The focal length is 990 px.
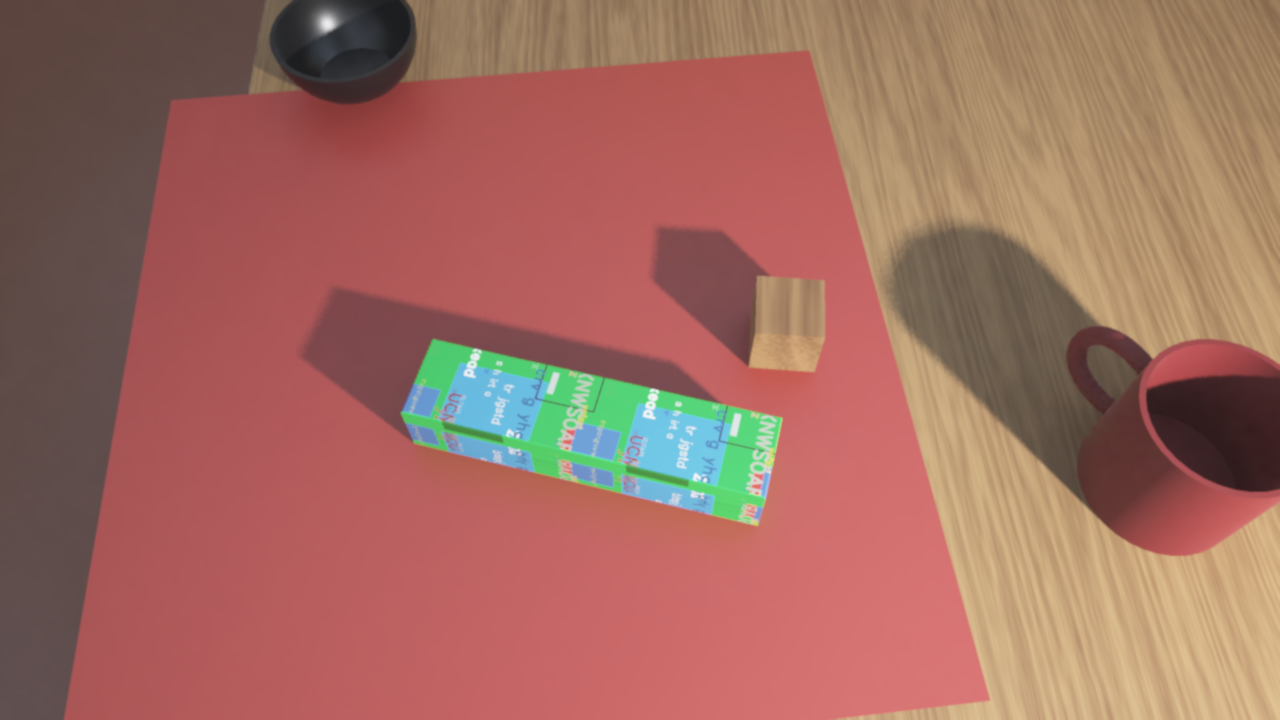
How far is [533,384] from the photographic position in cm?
50.2

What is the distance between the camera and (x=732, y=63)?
66.8 cm

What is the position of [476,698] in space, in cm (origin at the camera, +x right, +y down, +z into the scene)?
(-7.6, 15.7, 46.0)

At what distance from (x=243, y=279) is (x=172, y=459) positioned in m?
0.116

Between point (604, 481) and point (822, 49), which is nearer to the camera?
point (604, 481)

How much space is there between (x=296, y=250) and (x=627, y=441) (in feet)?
0.810

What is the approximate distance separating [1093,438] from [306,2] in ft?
1.778

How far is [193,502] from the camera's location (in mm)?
509

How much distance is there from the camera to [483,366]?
19.96 inches

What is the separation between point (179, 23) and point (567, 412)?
1658mm

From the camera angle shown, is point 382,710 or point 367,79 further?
point 367,79

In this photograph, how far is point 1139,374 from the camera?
1.556 ft

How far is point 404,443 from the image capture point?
52.6 centimetres

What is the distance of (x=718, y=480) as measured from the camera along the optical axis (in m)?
0.475

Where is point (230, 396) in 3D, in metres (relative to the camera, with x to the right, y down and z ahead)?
(-0.223, 0.020, 0.540)

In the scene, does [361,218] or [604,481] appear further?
[361,218]

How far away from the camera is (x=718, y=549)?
1.629 feet

